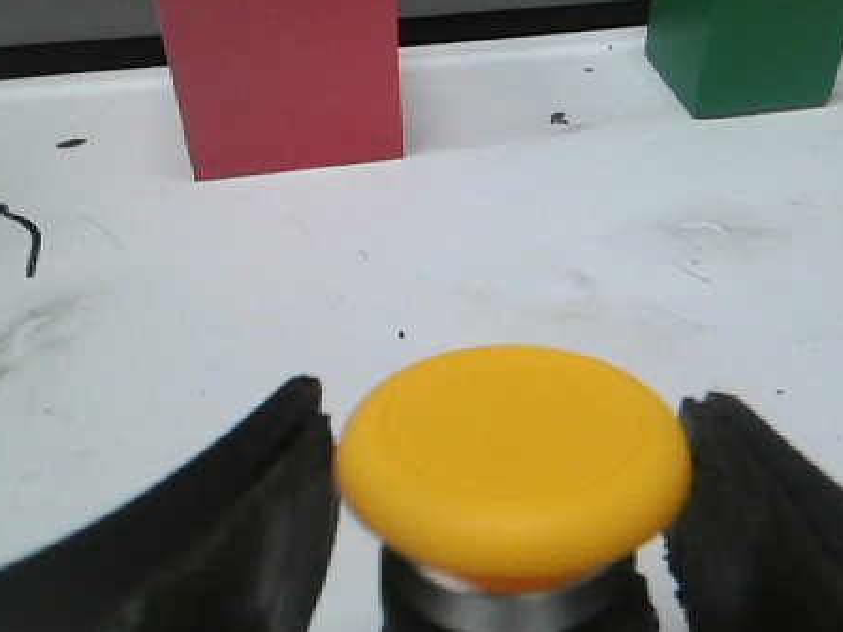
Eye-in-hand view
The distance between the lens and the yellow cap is 4 in.
